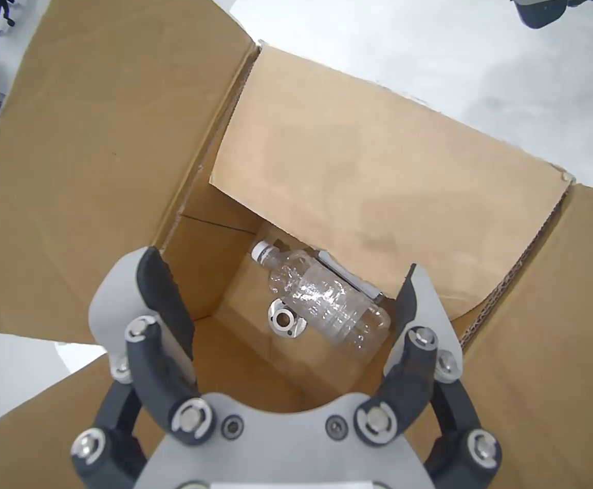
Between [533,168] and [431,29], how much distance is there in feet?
0.95

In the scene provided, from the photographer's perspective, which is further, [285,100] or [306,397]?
[306,397]

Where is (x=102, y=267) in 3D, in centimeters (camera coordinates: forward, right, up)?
(19.0, -16.0, -1.9)

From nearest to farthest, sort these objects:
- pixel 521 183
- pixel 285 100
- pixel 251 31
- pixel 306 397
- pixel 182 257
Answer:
1. pixel 521 183
2. pixel 285 100
3. pixel 182 257
4. pixel 306 397
5. pixel 251 31

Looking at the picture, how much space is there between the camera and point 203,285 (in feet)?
0.99

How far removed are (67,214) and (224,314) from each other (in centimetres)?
23.7

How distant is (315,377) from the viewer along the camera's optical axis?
31.5 centimetres

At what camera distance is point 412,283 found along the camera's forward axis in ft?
0.34

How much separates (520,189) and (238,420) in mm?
187

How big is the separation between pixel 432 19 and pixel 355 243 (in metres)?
0.35

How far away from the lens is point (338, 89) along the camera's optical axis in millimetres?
178

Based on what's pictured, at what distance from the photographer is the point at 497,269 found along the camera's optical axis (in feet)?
0.49

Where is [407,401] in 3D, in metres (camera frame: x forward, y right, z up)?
(0.063, 0.030, -0.042)

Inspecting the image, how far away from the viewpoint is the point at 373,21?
332 millimetres

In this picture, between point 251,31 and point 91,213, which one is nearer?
point 91,213

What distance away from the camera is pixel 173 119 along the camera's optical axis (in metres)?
0.18

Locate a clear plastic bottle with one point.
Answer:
[322,302]

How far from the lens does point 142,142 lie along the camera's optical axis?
17.7 centimetres
